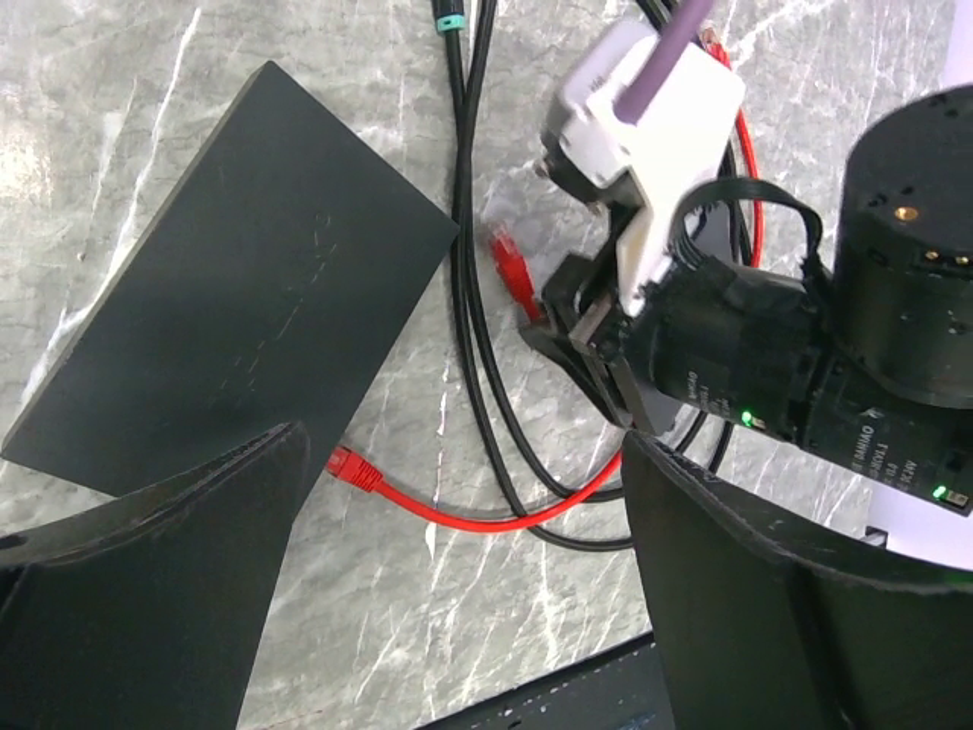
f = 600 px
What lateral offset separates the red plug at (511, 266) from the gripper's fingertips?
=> Probably 1.8 cm to the right.
